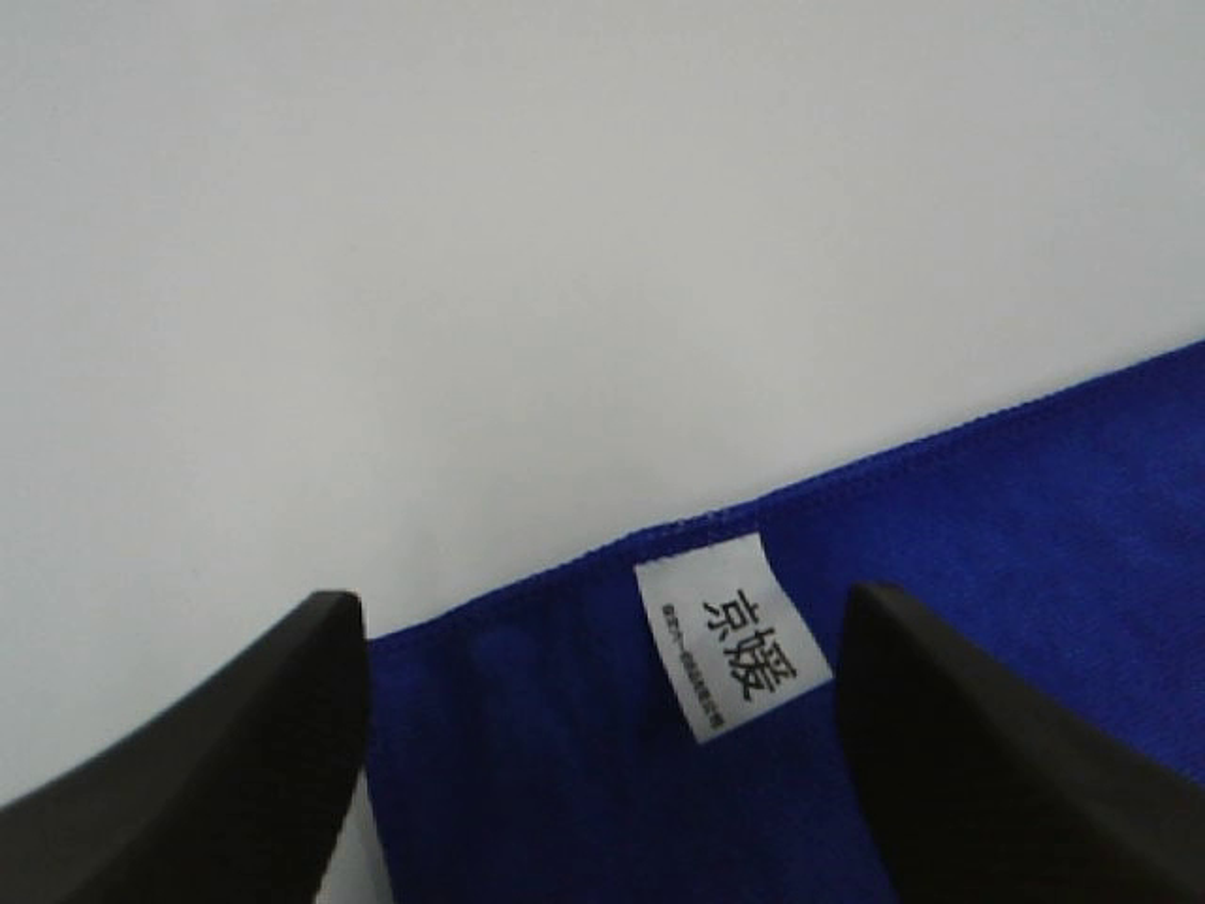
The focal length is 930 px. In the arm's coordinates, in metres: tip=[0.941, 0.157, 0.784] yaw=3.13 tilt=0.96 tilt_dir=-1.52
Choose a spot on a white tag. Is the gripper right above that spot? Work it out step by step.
White tag: pixel (722, 635)
Spot straight below the gripper: (619, 758)
Error right in the image ≈ 0.020 m
Error up in the image ≈ 0.021 m
Image right, in the arm's axes = (cos(yaw), sin(yaw)) = (cos(3.13), sin(3.13)) = (-1.000, 0.012)
Image up, in the arm's axes = (-sin(yaw), cos(yaw)) = (-0.012, -1.000)
Move = error right · image right + error up · image up = 0.020 · (-1.000, 0.012) + 0.021 · (-0.012, -1.000) = (-0.020, -0.021) m
New position = tip + move = (0.941, 0.157) + (-0.020, -0.021) = (0.921, 0.136) m
Length of the move = √((-0.020)² + (-0.021)²) = 0.029 m
Lined up (within 0.02 m)? 0.029 ≥ 0.02, so no
